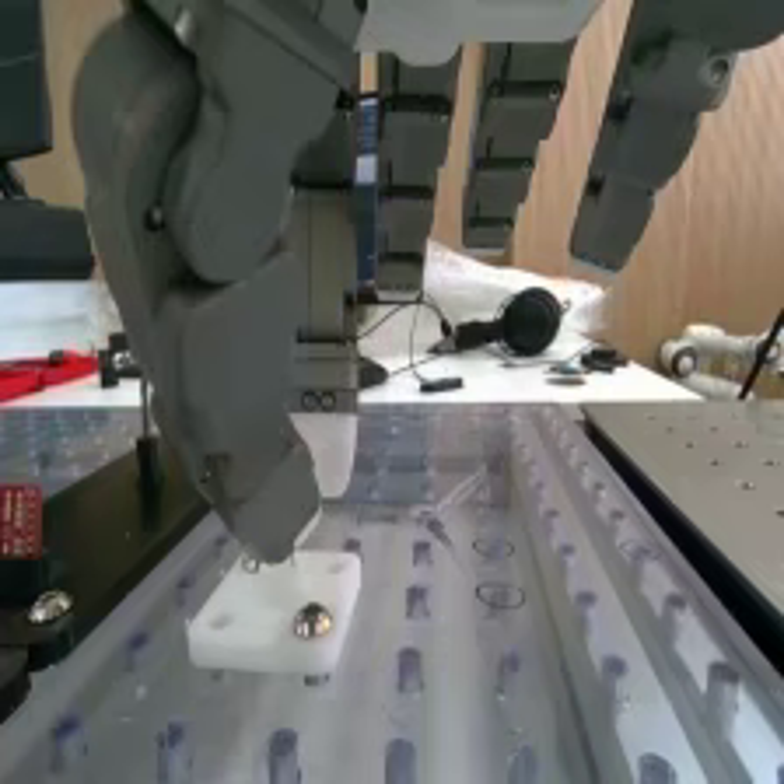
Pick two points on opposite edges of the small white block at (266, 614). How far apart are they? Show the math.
Real span ≈ 4.1 cm
Edge pixels: (197, 614), (351, 614)
Apparent span = 351 - 197 = 154 px
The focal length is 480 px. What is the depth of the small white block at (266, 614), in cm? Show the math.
Distance from the camera = focal length * real span / apparent span = 480 * 4.1 / 154 = 12.8 cm
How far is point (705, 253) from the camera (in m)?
2.463
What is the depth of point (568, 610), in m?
0.136
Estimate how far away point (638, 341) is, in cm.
248.3
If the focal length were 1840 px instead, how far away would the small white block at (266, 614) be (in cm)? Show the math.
Distance from the camera = focal length * real span / apparent span = 1840 * 4.1 / 154 = 49.0 cm
